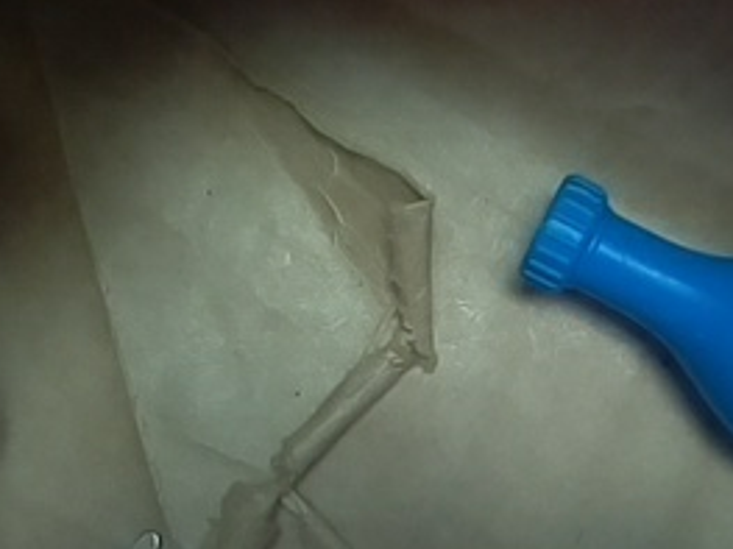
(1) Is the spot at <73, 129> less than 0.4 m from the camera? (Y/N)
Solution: Y
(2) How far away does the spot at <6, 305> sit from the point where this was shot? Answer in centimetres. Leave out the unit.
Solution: 15.3
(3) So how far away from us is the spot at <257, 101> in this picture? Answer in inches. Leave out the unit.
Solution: 6.0
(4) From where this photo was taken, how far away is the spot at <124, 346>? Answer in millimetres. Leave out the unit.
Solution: 151
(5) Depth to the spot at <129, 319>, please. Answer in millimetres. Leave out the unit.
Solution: 151
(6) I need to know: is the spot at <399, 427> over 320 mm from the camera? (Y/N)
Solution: N
